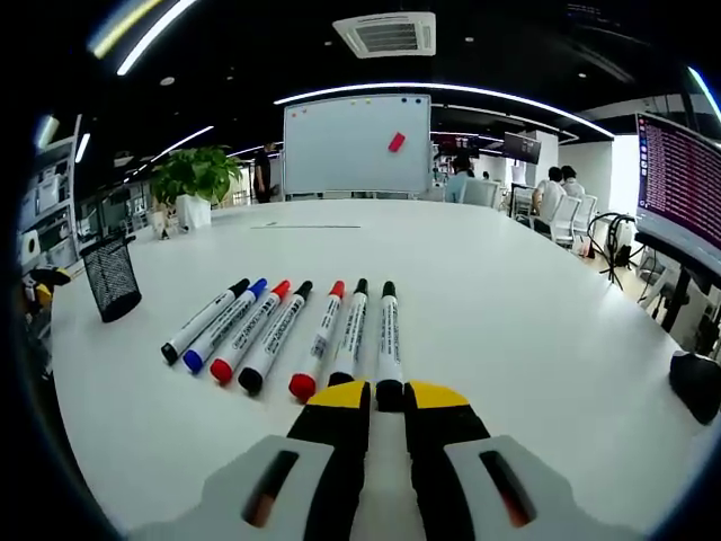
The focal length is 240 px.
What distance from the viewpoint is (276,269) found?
0.942ft

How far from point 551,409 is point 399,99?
1425 millimetres

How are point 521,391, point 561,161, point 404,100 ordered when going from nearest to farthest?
point 521,391, point 404,100, point 561,161

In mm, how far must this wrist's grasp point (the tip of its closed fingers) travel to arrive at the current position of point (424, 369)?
21

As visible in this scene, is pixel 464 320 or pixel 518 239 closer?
pixel 464 320

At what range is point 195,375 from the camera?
116 millimetres

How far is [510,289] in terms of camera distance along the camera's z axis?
238mm

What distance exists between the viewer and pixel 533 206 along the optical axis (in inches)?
96.09

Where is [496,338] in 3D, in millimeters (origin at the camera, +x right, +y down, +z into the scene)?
(91, 49, 163)

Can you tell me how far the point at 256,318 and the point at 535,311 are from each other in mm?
249

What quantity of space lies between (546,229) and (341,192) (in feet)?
7.818

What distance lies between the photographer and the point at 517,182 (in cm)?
292.9

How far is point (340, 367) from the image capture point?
0.404 feet

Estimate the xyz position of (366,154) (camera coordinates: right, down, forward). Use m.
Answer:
(-0.067, -0.680, 1.225)

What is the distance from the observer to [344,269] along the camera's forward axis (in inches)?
11.18

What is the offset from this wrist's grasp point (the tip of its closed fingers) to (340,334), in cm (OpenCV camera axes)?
(-3.9, -1.2, 4.2)

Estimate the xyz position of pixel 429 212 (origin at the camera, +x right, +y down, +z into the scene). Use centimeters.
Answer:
(16.0, -19.5, 71.2)

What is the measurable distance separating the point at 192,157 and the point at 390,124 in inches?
39.74

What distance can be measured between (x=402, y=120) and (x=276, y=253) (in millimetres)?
1149

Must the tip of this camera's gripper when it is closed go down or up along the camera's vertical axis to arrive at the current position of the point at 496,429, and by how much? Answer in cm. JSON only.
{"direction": "down", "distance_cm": 2.4}

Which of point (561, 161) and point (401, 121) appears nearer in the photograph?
point (401, 121)

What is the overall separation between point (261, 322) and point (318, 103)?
4.816ft

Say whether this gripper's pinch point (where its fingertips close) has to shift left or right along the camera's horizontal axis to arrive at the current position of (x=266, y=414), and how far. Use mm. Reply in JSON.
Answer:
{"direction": "left", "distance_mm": 72}

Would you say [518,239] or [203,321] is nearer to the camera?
[203,321]

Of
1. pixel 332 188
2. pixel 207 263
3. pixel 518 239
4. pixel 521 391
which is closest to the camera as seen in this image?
pixel 521 391

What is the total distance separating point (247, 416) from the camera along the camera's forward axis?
98mm

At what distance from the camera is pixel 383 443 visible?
0.092 meters
